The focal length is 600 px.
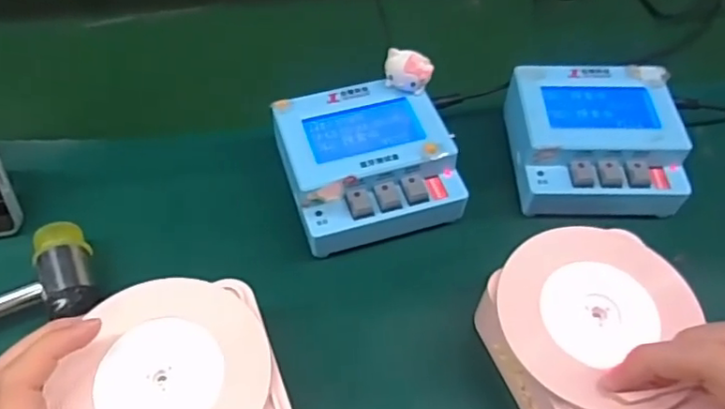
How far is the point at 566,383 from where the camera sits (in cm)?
28.1

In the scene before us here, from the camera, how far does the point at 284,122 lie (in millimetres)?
377

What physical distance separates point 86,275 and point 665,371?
0.301m

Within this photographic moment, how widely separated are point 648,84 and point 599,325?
190mm

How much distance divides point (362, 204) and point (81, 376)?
0.173 m

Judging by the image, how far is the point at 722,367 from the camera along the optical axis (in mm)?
240

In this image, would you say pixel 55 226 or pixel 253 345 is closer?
pixel 253 345

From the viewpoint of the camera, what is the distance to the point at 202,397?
10.83 inches

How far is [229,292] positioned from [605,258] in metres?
0.201

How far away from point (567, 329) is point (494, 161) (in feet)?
0.529

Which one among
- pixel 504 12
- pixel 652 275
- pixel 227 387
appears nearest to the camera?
pixel 227 387

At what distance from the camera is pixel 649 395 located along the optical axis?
0.892 feet

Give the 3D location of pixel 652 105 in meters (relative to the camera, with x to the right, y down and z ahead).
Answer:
(0.192, -0.065, 0.395)

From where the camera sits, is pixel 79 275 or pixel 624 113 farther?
pixel 624 113

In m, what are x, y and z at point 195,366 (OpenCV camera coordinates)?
(-0.080, 0.077, 0.284)

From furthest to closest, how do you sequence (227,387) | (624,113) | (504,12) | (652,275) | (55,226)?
(504,12)
(624,113)
(55,226)
(652,275)
(227,387)

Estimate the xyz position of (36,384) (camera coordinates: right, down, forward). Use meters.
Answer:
(-0.136, 0.075, 0.250)

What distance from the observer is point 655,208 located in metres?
0.389

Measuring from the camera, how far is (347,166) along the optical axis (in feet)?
1.169

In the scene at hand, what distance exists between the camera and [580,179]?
1.225 ft

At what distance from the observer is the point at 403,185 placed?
36.6 centimetres

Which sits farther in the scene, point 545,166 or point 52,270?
point 545,166

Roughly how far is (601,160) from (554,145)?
0.116 ft
